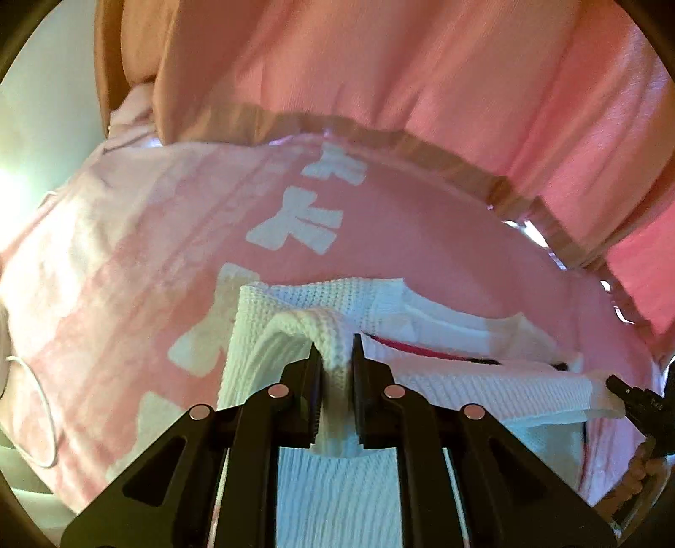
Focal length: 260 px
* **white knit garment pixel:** (337, 350)
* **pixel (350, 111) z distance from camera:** 13 inches
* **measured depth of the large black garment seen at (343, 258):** not found
